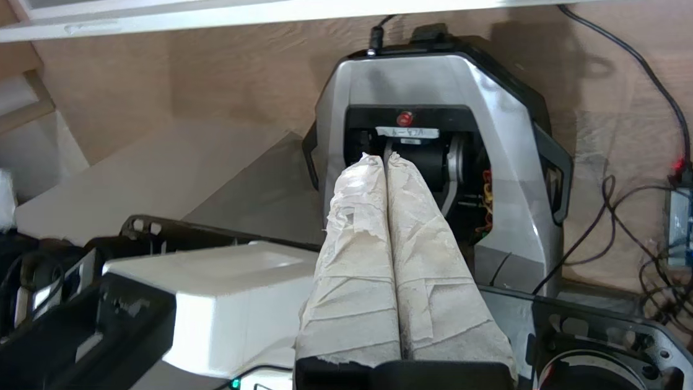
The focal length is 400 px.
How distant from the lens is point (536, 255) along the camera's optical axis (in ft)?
2.646

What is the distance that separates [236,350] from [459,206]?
0.710m

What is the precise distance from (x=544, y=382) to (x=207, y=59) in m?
1.291

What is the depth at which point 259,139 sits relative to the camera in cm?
128.8

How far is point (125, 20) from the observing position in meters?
0.488

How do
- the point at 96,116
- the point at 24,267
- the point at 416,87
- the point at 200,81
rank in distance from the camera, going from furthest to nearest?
1. the point at 96,116
2. the point at 200,81
3. the point at 416,87
4. the point at 24,267

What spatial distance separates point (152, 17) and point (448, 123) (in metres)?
0.515

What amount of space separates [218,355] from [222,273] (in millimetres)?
82

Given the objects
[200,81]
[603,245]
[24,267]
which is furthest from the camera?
[200,81]

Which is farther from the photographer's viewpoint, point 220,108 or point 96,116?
point 96,116

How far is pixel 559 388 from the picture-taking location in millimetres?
329

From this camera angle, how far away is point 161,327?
30.1 centimetres

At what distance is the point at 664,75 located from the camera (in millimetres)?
769

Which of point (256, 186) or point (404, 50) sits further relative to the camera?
point (256, 186)

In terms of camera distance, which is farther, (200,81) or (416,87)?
(200,81)

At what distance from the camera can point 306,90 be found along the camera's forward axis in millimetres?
1192

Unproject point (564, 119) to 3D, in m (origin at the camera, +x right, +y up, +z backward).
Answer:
(0.491, 0.170, -0.900)

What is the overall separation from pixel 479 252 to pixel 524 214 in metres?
0.138

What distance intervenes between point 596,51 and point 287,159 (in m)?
0.856

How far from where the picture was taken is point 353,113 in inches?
33.15

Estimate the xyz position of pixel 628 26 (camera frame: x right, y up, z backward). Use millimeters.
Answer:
(534, 320, -752)

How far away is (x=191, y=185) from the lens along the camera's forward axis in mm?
1136

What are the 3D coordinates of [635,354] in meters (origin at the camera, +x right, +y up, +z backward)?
(0.252, -0.139, -0.346)
